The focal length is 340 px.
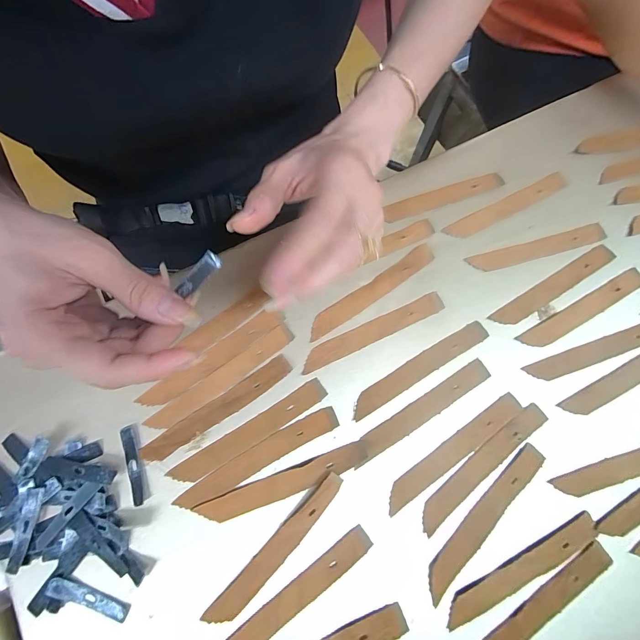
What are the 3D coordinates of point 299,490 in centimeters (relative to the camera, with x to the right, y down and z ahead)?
(-1.4, 12.0, 24.2)

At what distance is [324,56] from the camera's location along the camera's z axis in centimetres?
19.9

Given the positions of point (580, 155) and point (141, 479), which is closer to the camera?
point (141, 479)

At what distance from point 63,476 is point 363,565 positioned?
0.700 ft

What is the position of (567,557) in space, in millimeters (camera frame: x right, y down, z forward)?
(168, 161, 233)

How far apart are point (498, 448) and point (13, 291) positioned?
30.8cm

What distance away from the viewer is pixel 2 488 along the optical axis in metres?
0.23

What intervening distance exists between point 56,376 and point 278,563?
0.21 metres

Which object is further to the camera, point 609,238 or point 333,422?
point 609,238

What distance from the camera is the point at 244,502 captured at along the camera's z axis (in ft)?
0.79

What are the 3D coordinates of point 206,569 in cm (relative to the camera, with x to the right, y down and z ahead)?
(-7.6, 16.7, 22.9)

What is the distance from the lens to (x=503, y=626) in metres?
0.22

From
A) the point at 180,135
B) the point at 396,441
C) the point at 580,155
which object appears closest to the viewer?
the point at 180,135

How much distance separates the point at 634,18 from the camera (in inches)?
11.41

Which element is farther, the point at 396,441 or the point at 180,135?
the point at 396,441

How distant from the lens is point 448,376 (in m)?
0.27

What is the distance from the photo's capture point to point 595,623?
22.6 cm

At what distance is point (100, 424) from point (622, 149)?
0.51 m

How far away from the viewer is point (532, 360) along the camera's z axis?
10.77 inches

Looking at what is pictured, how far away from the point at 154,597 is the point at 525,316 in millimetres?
339

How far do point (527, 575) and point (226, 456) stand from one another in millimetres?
220

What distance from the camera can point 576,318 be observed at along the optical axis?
285 millimetres

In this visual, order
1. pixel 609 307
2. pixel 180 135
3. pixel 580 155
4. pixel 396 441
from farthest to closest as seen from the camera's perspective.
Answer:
pixel 580 155 → pixel 609 307 → pixel 396 441 → pixel 180 135
